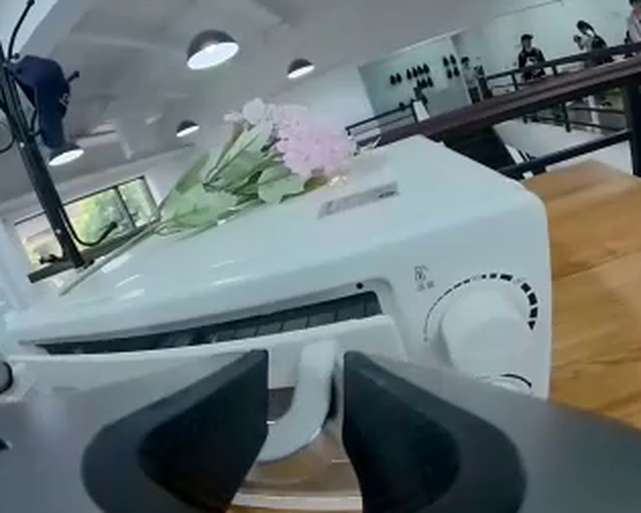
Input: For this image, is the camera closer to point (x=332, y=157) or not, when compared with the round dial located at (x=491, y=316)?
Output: no
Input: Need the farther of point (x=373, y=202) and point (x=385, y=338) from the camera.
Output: point (x=373, y=202)
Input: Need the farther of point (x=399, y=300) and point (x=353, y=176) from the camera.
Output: point (x=353, y=176)
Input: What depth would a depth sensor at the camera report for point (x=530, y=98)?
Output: 73.8 centimeters
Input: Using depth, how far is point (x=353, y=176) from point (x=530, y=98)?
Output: 88.5 centimeters
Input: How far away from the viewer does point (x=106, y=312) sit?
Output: 16.6 centimeters
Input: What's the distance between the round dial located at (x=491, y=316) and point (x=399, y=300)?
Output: 3.8 centimeters
